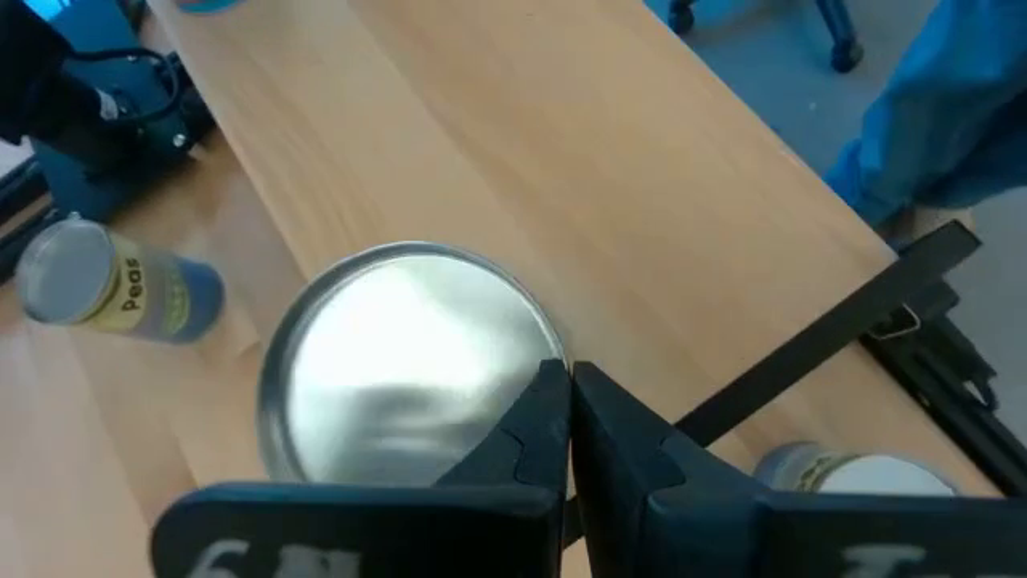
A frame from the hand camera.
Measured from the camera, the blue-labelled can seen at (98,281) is 32 cm away.
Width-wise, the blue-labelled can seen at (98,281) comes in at 6 cm.
